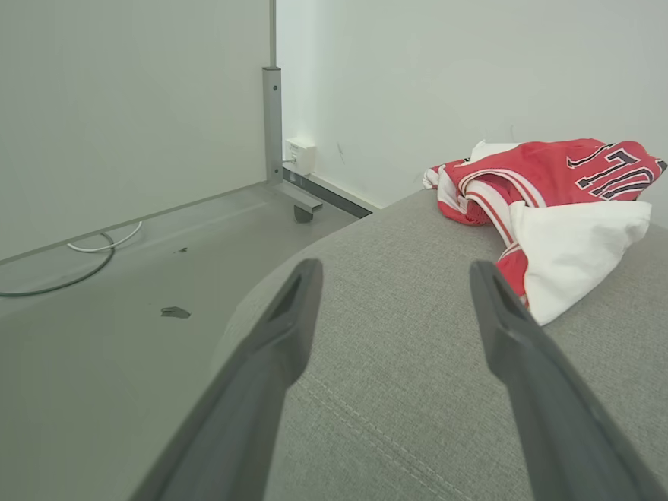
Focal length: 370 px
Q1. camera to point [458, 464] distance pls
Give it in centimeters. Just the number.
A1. 20.8

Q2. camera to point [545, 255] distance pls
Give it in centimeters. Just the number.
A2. 27.6

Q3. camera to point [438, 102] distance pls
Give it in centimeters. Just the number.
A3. 82.1

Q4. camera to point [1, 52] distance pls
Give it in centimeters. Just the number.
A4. 62.8

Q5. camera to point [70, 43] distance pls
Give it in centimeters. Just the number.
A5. 68.6

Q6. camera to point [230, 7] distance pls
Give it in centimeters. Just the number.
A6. 84.7

